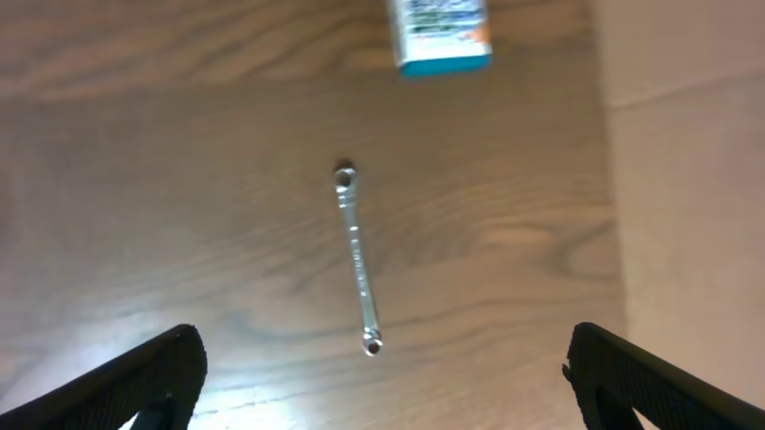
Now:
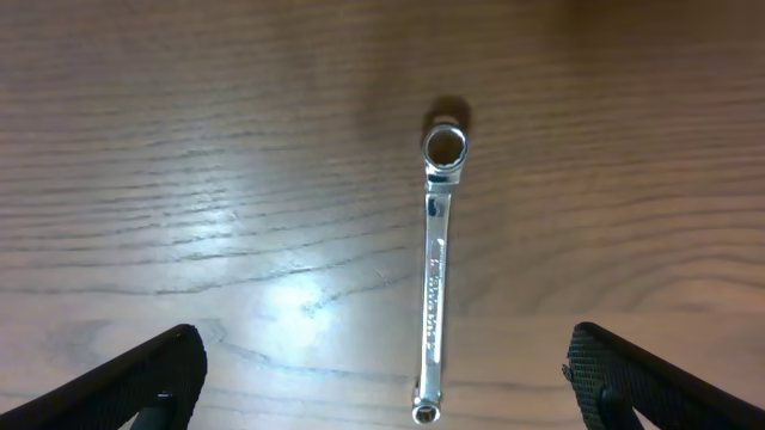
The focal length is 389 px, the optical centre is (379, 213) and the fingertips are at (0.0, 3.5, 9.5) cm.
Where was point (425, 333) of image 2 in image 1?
[360, 290]
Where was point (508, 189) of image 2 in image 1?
[381, 197]
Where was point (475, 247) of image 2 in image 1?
[374, 231]
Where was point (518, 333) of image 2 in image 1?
[412, 281]
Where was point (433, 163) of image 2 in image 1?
[340, 186]
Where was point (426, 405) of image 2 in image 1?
[372, 340]
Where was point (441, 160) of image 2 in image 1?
[344, 185]
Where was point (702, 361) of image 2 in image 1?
[514, 279]
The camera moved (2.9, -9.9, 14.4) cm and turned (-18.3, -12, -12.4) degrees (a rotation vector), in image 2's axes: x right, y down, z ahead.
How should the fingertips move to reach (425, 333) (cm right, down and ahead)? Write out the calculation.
Same point in image 1: (360, 290)
Lens distortion: small
With the camera's turn undone = (360, 290) rotated by (18.3, 12, 12.4) degrees = (439, 168)
Shift in y = 168 - 333 = -165 px
Pixels from centre = 168 - 213 = -45 px
Depth = (focal length × move down - pixels from centre × move ahead) / shift = (389 × (-9.9) - (-45) × 14.4) / (-165) = (-3851.1 - (-648)) / (-165) = -3203.1 / (-165) = 19.4 cm
Right of the camera = (x - centre x) × depth / focal length = (425 - 379) × 19.4 / 389 = 2.3 cm
Down from the camera = (y - centre y) × depth / focal length = (333 - 213) × 19.4 / 389 = 6.0 cm
Offset = (right, down, depth) - fingertips = (2.3, 6.0, 19.4) - (0.0, 3.5, 9.5) = (2.3, 2.5, 9.9) cm
If I closed now, would that point be between the fingertips? no
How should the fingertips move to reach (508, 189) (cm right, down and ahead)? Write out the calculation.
Same point in image 1: (381, 197)
Lens distortion: small
With the camera's turn undone = (381, 197) rotated by (18.3, 12, 12.4) degrees = (485, 75)
Shift in y = 75 - 189 = -114 px
Pixels from centre = 75 - 213 = -138 px
Depth = (focal length × move down - pixels from centre × move ahead) / shift = (389 × (-9.9) - (-138) × 14.4) / (-114) = (-3851.1 - (-1987.2)) / (-114) = -1863.9 / (-114) = 16.4 cm
Right of the camera = (x - centre x) × depth / focal length = (508 - 379) × 16.4 / 389 = 5.4 cm
Down from the camera = (y - centre y) × depth / focal length = (189 - 213) × 16.4 / 389 = -1.0 cm
Offset = (right, down, depth) - fingertips = (5.4, -1.0, 16.4) - (0.0, 3.5, 9.5) = (5.4, -4.5, 6.9) cm
If I closed now, would that point be between the fingertips? no
